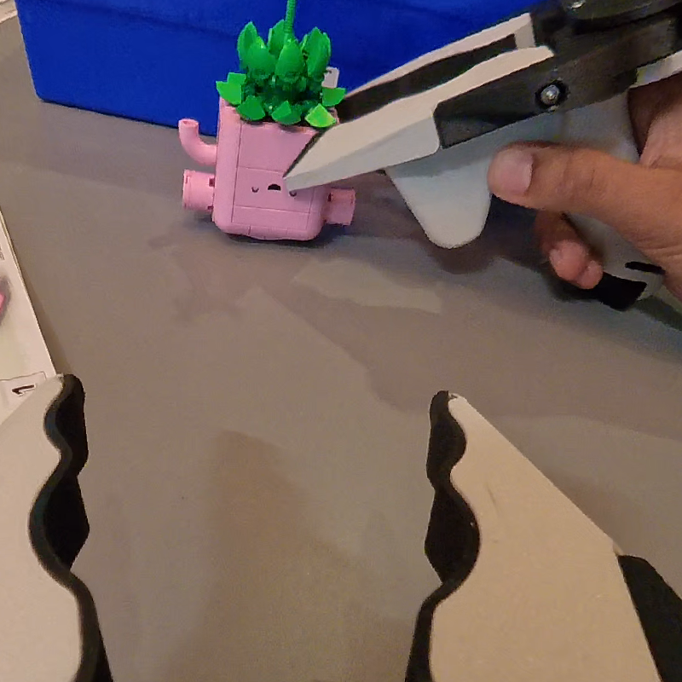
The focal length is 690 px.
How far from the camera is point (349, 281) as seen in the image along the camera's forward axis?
0.31 m

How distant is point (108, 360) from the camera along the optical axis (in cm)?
24.3

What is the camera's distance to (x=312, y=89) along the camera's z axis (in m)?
0.28

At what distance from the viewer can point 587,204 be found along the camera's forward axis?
26.7cm

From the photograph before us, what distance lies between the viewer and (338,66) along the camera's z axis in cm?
34.4

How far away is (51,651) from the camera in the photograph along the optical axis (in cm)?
6.8

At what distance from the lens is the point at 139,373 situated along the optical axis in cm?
24.1

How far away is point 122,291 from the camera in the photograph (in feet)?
0.90
